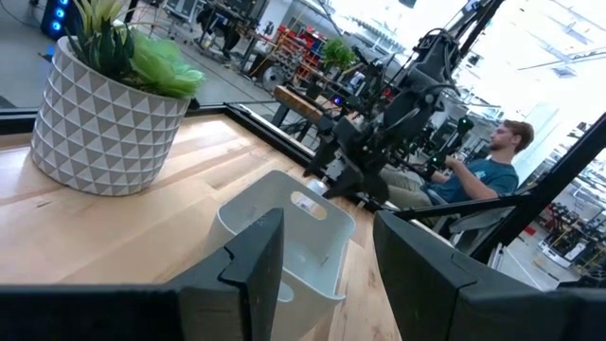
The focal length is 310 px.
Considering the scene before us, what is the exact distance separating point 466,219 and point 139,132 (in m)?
0.77

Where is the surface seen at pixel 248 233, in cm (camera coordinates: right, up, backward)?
(-1.6, -1.7, -8.4)

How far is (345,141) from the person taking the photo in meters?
0.52

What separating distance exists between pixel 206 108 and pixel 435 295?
0.71 metres

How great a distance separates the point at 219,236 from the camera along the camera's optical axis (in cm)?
25.4

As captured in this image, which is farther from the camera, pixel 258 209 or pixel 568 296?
pixel 258 209

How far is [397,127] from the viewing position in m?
0.47

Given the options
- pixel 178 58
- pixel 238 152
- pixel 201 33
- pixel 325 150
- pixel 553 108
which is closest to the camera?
pixel 178 58

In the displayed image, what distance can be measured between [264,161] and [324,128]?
0.559 feet

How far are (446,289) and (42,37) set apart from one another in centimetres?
366.5

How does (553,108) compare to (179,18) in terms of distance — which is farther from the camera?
(179,18)

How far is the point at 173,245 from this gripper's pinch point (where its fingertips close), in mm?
262

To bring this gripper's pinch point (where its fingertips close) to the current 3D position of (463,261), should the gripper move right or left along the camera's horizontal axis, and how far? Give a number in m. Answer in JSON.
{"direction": "right", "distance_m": 0.025}

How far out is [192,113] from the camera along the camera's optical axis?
0.65 metres

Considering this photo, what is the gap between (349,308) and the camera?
39.3 centimetres

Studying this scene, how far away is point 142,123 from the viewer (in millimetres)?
306

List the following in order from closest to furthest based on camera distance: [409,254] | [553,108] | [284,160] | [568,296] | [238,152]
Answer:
[568,296]
[409,254]
[238,152]
[284,160]
[553,108]

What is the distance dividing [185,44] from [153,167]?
4.83m

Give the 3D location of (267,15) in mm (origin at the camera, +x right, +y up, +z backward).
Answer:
(-542, 2265, -4384)

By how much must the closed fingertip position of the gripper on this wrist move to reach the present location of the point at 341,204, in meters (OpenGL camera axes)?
(0.073, -0.052, -0.599)

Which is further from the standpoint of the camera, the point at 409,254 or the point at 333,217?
the point at 333,217

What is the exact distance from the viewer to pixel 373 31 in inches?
173.65

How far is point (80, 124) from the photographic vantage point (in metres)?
0.29

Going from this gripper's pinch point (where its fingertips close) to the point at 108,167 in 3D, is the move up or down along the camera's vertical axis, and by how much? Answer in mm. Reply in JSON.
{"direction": "up", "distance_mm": 25}

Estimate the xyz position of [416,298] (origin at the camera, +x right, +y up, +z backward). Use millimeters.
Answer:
(27, -31, -75)

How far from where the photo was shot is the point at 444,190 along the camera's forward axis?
181.6 centimetres

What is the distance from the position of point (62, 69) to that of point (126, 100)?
0.06 meters
